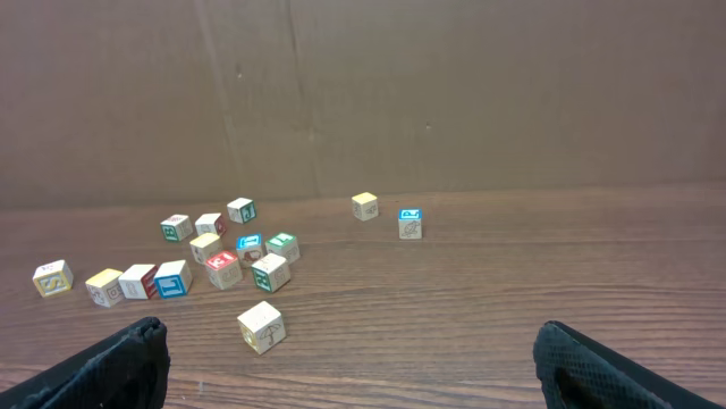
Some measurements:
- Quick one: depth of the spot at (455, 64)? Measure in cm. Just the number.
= 54.4
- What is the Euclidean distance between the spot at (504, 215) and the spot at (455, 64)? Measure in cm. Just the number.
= 23.3
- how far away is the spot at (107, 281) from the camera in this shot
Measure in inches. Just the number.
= 16.7
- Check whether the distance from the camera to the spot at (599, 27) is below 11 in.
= no
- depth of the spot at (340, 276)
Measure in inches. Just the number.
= 17.2
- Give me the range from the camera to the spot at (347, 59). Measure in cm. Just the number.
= 56.1
